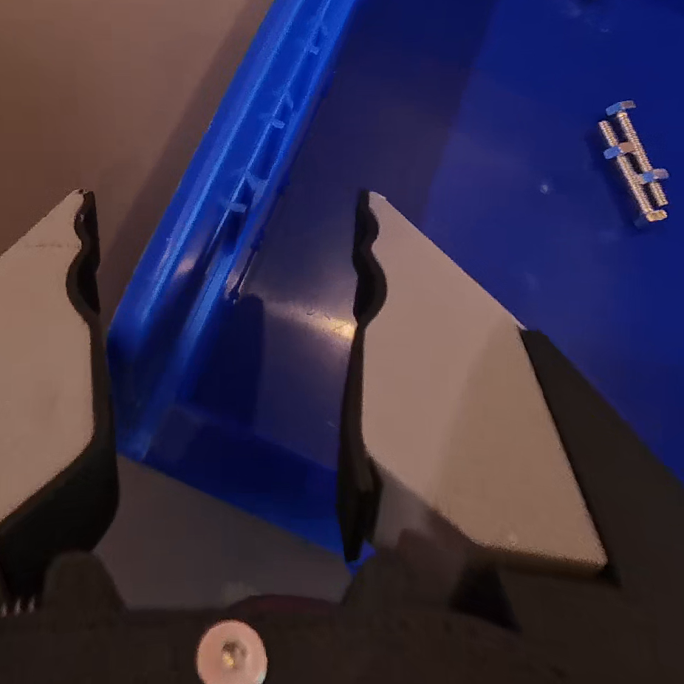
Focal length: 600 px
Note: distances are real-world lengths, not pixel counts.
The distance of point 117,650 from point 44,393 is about 3.6 centimeters.
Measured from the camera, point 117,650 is 5.2 centimeters away.
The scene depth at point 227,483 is 13.7 centimeters.
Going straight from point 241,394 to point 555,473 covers 12.2 centimeters.
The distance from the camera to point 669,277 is 24.5 centimeters.
